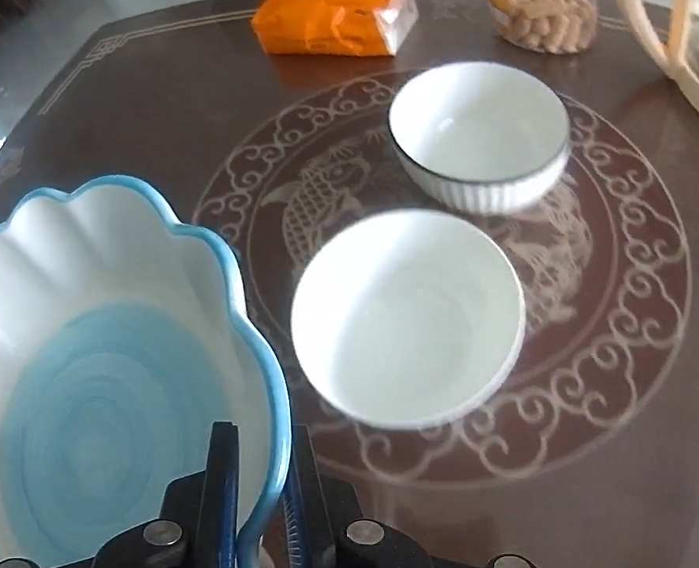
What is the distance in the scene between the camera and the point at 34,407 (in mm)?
162

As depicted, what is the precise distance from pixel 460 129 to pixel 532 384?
169 millimetres

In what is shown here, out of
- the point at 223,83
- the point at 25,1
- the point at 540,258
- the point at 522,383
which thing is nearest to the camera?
the point at 522,383

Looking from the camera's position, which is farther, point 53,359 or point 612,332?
point 612,332

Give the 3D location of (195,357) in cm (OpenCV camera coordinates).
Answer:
(-5.0, 2.4, 15.2)

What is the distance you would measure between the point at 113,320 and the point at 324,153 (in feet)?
0.810

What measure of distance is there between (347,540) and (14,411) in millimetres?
164

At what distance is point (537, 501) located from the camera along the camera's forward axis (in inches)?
8.59

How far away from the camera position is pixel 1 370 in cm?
16.2

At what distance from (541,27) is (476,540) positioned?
386mm

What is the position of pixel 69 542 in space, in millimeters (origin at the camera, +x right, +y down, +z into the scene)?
(-97, 94, 135)

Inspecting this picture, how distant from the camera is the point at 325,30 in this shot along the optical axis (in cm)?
41.5

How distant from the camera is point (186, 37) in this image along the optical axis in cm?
54.9

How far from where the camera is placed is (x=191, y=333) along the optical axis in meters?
0.154

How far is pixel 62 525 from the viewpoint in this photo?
139mm

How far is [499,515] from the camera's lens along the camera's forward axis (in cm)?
21.9

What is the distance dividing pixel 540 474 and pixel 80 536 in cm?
21.6

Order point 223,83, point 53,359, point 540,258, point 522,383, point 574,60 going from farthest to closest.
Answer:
1. point 223,83
2. point 574,60
3. point 540,258
4. point 522,383
5. point 53,359

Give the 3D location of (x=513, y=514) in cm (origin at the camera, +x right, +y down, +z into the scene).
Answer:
(8.9, 11.3, 21.8)

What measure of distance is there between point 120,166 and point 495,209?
363 millimetres

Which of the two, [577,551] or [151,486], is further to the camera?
[577,551]

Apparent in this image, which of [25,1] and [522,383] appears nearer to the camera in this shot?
[522,383]

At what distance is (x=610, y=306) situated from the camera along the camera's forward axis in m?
0.260
